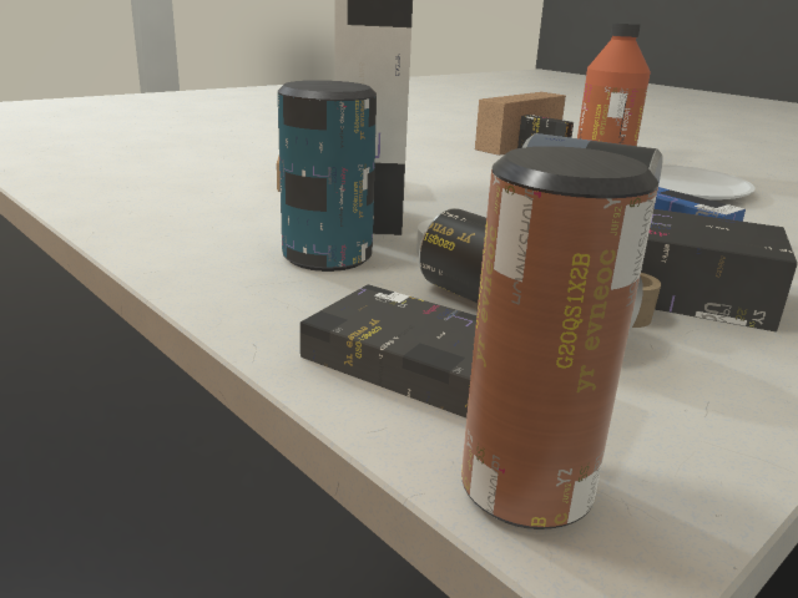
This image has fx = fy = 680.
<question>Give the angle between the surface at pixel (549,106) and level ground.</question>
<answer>90 degrees</answer>
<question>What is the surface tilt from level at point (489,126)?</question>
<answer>90 degrees</answer>
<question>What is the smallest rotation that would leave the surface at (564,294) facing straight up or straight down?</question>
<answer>90 degrees</answer>
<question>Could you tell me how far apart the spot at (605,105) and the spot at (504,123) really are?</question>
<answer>0.128 meters</answer>
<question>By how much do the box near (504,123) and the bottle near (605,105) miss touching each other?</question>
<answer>0.079 meters</answer>
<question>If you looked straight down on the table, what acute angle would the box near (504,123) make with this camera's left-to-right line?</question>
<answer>46 degrees</answer>
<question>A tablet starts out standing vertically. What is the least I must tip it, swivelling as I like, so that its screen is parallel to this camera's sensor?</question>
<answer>24 degrees</answer>
